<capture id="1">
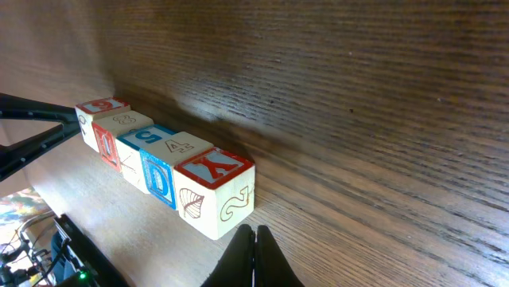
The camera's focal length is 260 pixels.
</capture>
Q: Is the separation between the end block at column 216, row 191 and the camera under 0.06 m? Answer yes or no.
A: no
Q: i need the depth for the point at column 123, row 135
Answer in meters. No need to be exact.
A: 0.16 m, roughly.
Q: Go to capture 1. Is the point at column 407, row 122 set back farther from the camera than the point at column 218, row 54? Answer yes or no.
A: no
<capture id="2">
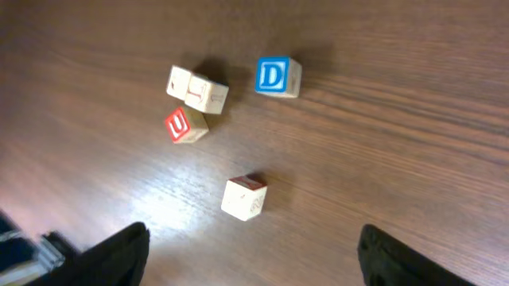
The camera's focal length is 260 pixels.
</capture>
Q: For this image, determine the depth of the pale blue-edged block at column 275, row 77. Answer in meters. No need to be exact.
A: It's about 0.22 m away.
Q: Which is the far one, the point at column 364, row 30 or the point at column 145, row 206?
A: Farther: the point at column 145, row 206
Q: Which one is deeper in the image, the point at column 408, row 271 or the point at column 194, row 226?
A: I'd go with the point at column 194, row 226.
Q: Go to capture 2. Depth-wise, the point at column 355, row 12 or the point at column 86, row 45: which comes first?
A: The point at column 355, row 12 sits closer.
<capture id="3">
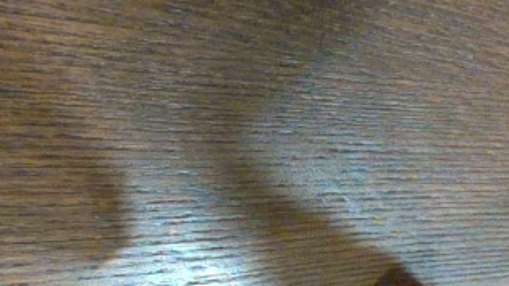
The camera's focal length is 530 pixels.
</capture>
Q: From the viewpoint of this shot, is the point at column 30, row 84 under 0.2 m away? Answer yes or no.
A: yes
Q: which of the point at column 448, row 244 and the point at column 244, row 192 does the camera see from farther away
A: The point at column 448, row 244 is the more distant one.
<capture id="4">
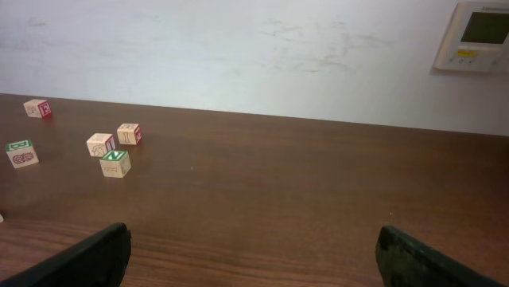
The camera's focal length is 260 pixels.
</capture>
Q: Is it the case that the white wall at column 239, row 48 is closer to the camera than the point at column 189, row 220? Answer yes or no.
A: no
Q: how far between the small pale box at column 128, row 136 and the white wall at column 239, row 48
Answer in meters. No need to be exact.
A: It's about 0.29 m.
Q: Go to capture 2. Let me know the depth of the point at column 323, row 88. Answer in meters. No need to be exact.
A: Close to 0.23 m.
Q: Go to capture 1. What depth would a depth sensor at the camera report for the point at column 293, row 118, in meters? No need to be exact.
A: Roughly 0.11 m.
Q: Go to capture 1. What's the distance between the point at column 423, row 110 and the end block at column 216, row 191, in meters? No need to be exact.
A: approx 0.08 m
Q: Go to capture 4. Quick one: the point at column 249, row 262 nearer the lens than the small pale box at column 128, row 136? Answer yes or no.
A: yes
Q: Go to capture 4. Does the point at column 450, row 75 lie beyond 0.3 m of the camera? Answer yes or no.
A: yes
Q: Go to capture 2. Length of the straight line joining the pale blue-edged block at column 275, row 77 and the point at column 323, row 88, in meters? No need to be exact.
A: 0.05 m or so.
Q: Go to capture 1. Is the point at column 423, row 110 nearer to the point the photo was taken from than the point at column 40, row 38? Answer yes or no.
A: yes
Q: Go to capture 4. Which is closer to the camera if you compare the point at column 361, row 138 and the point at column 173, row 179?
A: The point at column 173, row 179 is the nearer one.
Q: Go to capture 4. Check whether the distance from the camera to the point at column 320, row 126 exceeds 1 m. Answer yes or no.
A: no
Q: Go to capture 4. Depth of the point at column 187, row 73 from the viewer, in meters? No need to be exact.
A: Depth: 0.60 m.
